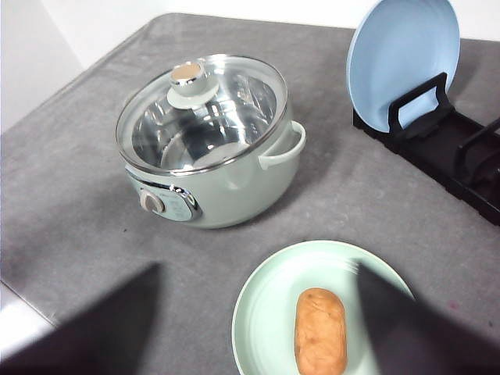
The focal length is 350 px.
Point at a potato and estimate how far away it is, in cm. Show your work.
Location: (320, 318)
Opposite edges: (295, 331), (345, 331)
Apparent size = 345 - 295 = 50 px
Real size ≈ 4.9 cm
Distance = focal length · real size / apparent size = 350 · 4.9 / 50 = 34.3 cm
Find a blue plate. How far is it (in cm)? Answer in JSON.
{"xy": [405, 43], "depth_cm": 51.7}
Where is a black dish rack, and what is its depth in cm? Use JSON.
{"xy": [447, 144], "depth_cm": 52.0}
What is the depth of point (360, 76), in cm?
50.0
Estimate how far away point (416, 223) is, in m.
0.458
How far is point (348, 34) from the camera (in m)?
0.775
